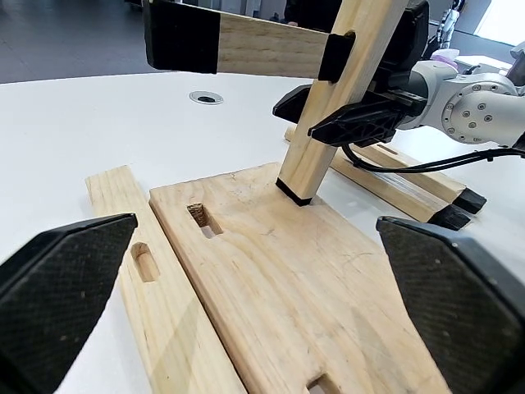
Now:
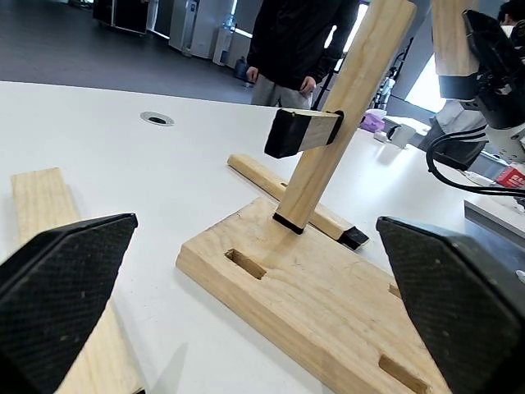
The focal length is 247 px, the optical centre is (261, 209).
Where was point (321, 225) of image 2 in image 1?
[404, 201]
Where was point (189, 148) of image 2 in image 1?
[242, 127]
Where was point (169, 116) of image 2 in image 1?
[217, 94]
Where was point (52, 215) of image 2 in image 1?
hidden
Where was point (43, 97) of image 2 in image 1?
[97, 91]
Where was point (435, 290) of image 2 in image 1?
on the gripper
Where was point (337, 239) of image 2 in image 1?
[426, 216]
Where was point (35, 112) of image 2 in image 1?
[94, 108]
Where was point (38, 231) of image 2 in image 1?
hidden
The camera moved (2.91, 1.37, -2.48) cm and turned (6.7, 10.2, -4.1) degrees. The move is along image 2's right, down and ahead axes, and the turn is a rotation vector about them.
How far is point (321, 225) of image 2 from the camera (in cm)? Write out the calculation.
Same point in image 1: (404, 201)
Lens distortion: small
Without the rotation = (404, 201) rotated by (-6.7, -10.2, 4.1) degrees = (350, 237)
Shift in x = 350 - 321 = 29 px
Pixels from centre = 350 - 261 = 89 px
Depth = (focal length × move right - pixels from centre × move ahead) / shift = (247 × 2.91 - 89 × (-2.48)) / 29 = (718.77 - (-220.72)) / 29 = 939.49 / 29 = 32.4 cm
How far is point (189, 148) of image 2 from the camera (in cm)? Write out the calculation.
Same point in image 1: (242, 127)
Lens distortion: small
Without the rotation = (242, 127) rotated by (-6.7, -10.2, 4.1) degrees = (203, 154)
Shift in x = 203 - 189 = 14 px
Pixels from centre = 203 - 261 = -58 px
Depth = (focal length × move right - pixels from centre × move ahead) / shift = (247 × 2.91 - (-58) × (-2.48)) / 14 = (718.77 - 143.84) / 14 = 574.93 / 14 = 41.1 cm
